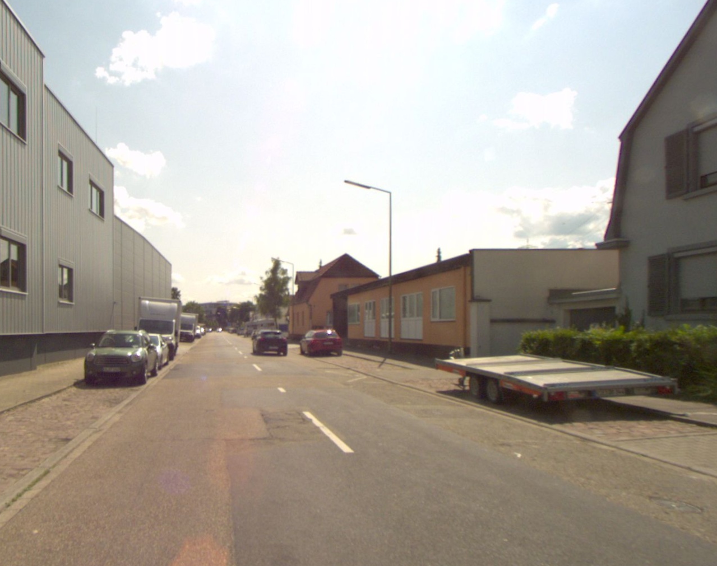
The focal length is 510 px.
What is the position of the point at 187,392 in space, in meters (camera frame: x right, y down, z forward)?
(-4.43, 2.82, 12.36)

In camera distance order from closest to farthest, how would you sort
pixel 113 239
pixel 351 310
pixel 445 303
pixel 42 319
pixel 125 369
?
pixel 125 369 < pixel 42 319 < pixel 445 303 < pixel 113 239 < pixel 351 310

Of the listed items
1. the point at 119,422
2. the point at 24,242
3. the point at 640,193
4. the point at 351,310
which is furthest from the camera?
the point at 351,310

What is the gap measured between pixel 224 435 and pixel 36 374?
10.5 metres

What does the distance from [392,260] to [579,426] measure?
736 inches

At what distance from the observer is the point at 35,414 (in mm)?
8713

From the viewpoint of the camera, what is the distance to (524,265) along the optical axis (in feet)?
67.6

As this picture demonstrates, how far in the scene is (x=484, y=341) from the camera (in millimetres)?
19561

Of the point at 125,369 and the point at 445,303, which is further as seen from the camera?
the point at 445,303

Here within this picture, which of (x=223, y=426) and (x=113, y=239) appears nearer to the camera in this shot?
(x=223, y=426)

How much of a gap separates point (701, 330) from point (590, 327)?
431 cm

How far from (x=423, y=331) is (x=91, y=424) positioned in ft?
58.5

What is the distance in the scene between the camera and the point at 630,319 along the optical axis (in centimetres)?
1763

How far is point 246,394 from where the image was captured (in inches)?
566

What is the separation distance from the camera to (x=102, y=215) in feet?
84.1

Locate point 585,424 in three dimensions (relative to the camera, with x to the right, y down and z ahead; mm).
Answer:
(3494, 2362, 9531)

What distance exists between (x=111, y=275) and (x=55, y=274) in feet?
27.9

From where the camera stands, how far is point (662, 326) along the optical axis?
53.8ft

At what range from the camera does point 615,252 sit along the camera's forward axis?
1799 cm

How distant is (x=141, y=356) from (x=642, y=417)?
36.5 ft

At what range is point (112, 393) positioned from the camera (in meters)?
12.1

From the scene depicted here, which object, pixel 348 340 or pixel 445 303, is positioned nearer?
pixel 445 303

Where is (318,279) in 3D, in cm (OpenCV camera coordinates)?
(-485, -32, 5524)
